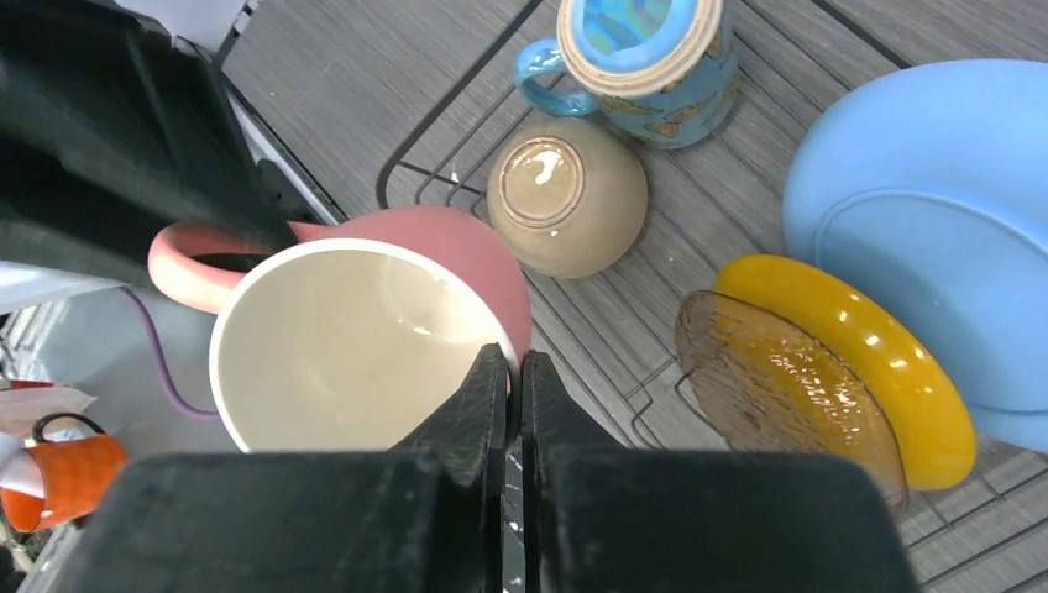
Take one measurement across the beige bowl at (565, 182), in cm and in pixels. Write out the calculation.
Actual size: about 10.8 cm
Edges: (510, 140), (624, 254)
Size in pixels = sqrt((624 - 510)^2 + (254 - 140)^2) = 161 px
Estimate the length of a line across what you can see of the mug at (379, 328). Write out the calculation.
Actual size: about 8.2 cm
Edges: (212, 342), (531, 317)
Size in pixels = sqrt((531 - 212)^2 + (342 - 317)^2) = 320 px
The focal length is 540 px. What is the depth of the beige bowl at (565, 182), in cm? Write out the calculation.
Distance = focal length * actual size / size in pixels = 540 * 10.8 / 161 = 36.2 cm
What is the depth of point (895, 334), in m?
0.221
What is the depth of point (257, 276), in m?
0.130
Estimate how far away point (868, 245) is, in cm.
24.6
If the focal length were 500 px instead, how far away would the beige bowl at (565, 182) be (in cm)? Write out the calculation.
Distance = focal length * actual size / size in pixels = 500 * 10.8 / 161 = 33.5 cm
